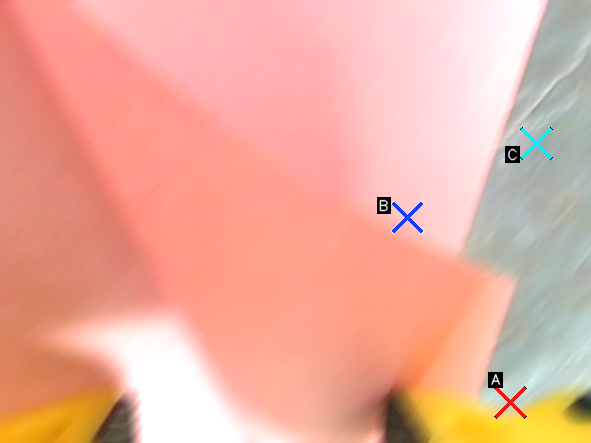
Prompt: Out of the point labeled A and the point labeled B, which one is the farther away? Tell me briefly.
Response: I think the point labeled A.

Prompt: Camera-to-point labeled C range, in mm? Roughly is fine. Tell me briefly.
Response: 135 mm, roughly.

